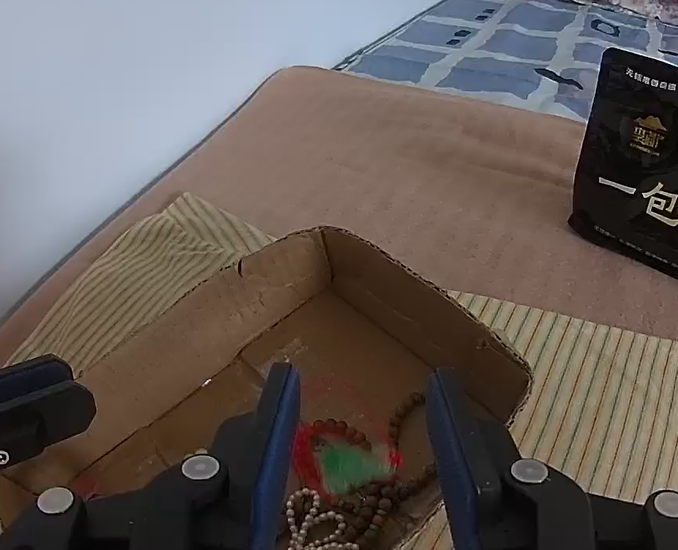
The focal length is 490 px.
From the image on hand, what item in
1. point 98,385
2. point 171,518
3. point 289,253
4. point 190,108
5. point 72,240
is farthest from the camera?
point 190,108

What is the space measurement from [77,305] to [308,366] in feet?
0.678

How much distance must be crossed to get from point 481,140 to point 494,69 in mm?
215

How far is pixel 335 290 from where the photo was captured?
333mm

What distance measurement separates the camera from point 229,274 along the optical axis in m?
0.285

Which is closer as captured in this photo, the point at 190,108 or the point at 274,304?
the point at 274,304

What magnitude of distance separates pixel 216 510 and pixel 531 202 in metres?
0.382

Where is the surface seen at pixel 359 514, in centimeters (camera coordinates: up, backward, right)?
(-12.3, -23.0, 1.0)

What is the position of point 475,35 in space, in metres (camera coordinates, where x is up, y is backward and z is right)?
(0.404, -0.728, 0.228)

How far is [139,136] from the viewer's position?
458mm

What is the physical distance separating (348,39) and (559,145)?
407 millimetres

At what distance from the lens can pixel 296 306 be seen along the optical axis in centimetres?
32.8

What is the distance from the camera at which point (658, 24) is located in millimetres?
738

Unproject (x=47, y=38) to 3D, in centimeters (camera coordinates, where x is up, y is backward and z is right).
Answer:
(20.0, -32.9, -25.4)

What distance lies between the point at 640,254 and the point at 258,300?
28.7 cm

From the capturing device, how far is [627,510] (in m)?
0.068

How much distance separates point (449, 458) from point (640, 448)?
0.220 m

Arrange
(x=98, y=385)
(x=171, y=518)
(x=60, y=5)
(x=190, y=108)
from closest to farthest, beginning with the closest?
(x=171, y=518)
(x=98, y=385)
(x=60, y=5)
(x=190, y=108)

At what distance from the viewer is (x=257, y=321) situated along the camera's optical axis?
0.311 meters

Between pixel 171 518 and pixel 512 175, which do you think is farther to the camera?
pixel 512 175

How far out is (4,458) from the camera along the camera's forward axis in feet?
0.365

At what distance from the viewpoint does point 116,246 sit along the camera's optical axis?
40.8 cm

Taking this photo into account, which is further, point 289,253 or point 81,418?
point 289,253
